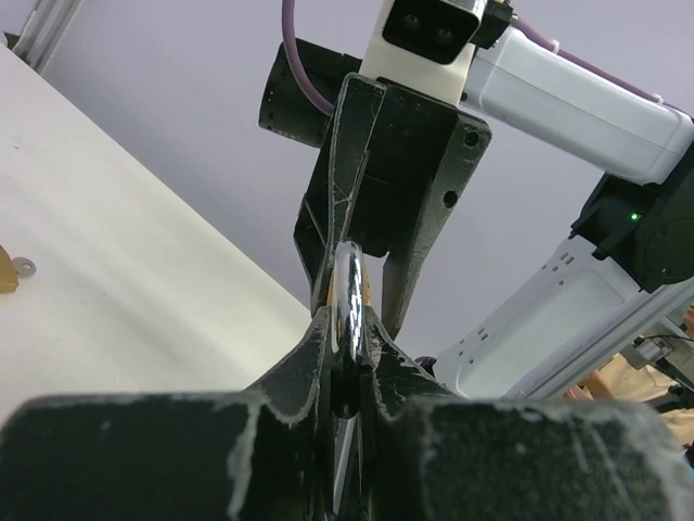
Looking through the camera, point (356,117) is about 8.4 inches away.
Depth comparison of point (433,64) and point (297,139): the farther is point (297,139).
The camera is separated from point (0,375) by 11.3 inches.
The direct distance between point (0,375) and point (54,175) works out to 11.1 inches.
From where the picture was taken, point (54,175) is about 19.0 inches away.
The distance from the camera to point (658,249) is 12.8 inches.
The distance from the camera to point (318,193) is 9.4 inches.
